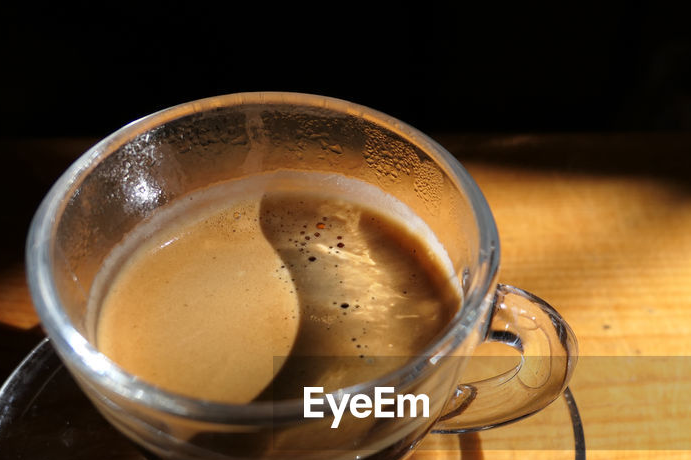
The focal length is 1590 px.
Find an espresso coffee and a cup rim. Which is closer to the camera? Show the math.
Espresso coffee: pixel (280, 325), depth ≈ 26.4 cm
Cup rim: pixel (244, 410), depth ≈ 22.3 cm
Comparison: 22.3 < 26.4
Answer: cup rim
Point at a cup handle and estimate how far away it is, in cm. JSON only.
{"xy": [525, 376], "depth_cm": 27.3}
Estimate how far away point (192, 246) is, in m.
0.274
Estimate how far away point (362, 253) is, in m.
0.276
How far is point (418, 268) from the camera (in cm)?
27.3
